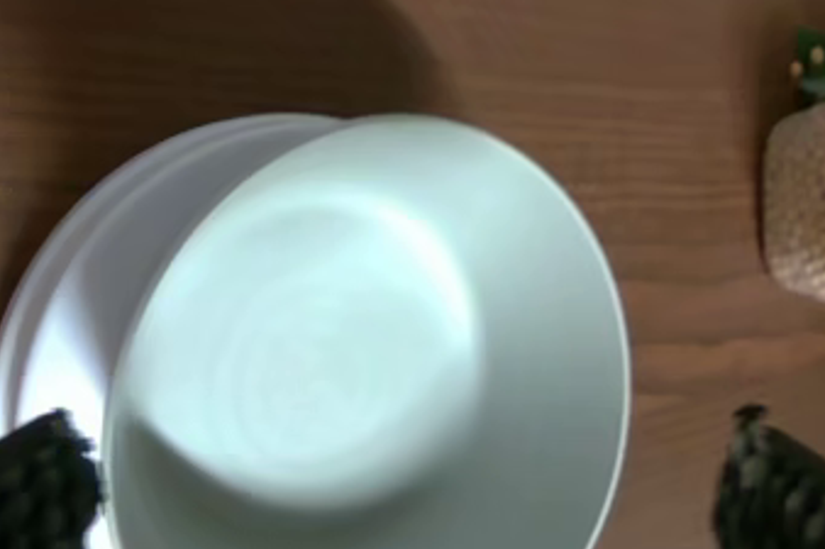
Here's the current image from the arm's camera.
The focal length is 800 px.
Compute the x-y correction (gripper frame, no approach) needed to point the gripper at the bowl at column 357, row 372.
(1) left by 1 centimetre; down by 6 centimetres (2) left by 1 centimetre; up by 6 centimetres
(1) left by 1 centimetre; down by 6 centimetres
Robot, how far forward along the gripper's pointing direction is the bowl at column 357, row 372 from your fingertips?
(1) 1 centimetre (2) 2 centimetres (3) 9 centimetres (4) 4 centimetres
(3) 9 centimetres
